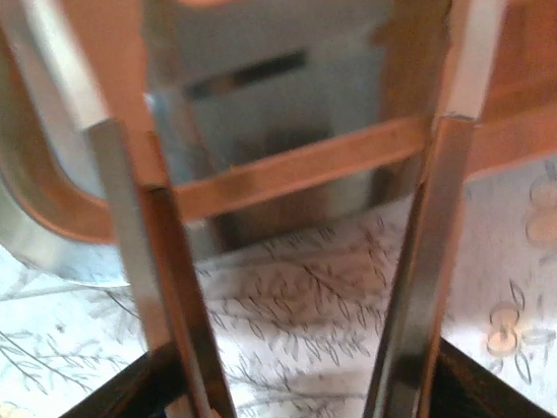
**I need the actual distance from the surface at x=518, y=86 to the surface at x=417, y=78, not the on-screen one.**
29 mm

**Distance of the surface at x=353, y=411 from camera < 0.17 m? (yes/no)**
yes

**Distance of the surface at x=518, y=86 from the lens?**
108 mm

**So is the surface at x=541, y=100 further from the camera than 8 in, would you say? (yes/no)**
no

